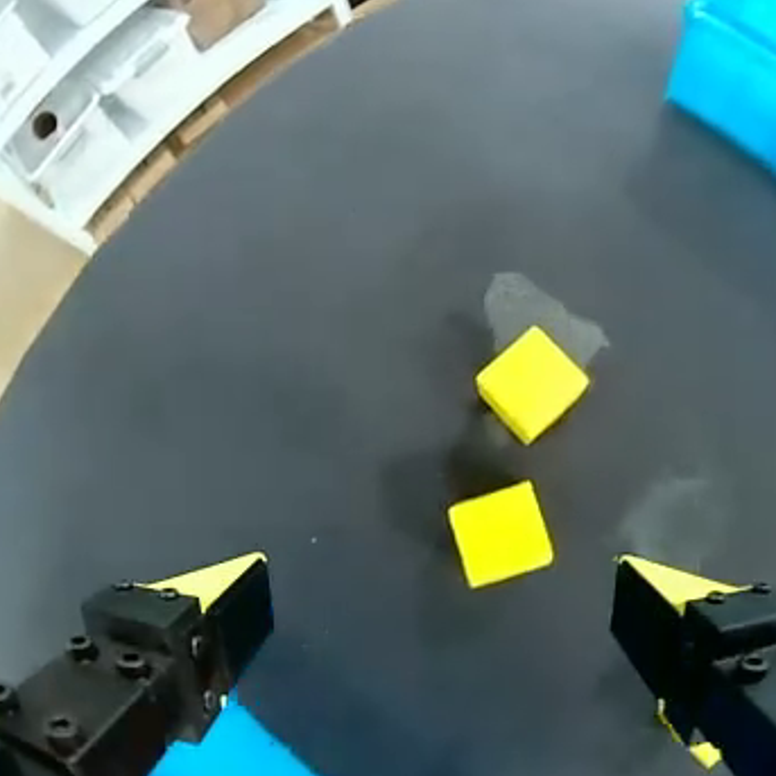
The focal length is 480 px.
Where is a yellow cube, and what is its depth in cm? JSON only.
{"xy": [501, 532], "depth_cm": 16.0}
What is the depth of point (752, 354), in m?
0.191
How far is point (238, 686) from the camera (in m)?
0.184
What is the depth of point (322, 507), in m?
0.199
